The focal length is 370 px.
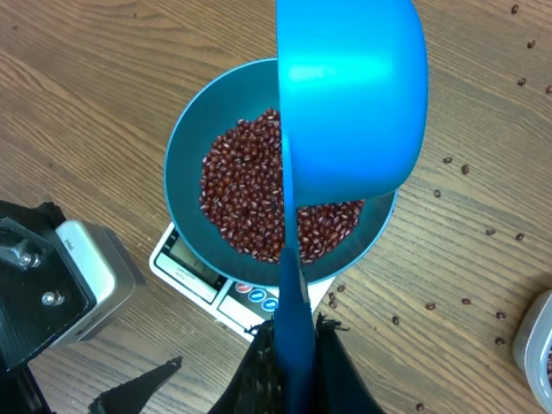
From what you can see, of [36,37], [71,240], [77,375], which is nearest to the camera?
[71,240]

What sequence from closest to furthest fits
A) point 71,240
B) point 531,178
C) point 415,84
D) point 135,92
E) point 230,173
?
point 415,84 → point 71,240 → point 230,173 → point 531,178 → point 135,92

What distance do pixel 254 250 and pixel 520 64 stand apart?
1.054 feet

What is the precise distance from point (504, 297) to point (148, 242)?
0.338 m

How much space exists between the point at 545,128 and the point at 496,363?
0.229 metres

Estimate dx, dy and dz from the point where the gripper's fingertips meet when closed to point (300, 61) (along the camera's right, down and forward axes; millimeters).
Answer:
(-2, -71, -2)

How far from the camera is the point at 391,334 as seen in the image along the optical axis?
1.084 ft

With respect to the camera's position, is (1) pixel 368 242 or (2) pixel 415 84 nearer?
(2) pixel 415 84

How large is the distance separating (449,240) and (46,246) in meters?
0.311

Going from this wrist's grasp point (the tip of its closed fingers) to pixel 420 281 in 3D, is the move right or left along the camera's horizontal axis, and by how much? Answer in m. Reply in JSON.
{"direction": "right", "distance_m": 0.125}

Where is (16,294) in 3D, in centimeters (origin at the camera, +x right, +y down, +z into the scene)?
(-10.3, 3.5, 15.7)

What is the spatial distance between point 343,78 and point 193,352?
0.321 meters

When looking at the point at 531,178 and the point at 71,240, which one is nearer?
the point at 71,240

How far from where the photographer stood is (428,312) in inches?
12.95

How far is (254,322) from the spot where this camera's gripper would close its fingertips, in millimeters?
249

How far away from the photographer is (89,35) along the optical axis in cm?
41.9

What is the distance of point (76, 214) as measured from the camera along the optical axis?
1.273 feet

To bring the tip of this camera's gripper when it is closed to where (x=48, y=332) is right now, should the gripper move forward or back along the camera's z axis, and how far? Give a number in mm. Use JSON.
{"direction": "forward", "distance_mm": 57}

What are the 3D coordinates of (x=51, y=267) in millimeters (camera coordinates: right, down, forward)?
(-90, 24, 157)

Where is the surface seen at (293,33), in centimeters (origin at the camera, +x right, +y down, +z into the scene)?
(0.5, -4.4, 9.3)

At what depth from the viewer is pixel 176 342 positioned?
1.165 feet

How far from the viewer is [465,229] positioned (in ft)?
1.101

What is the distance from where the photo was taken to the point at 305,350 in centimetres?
6.8

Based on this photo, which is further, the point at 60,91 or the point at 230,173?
the point at 60,91

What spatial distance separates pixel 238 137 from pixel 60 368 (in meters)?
0.274

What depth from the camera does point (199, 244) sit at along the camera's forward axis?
10.70 inches

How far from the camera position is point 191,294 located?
34.6cm
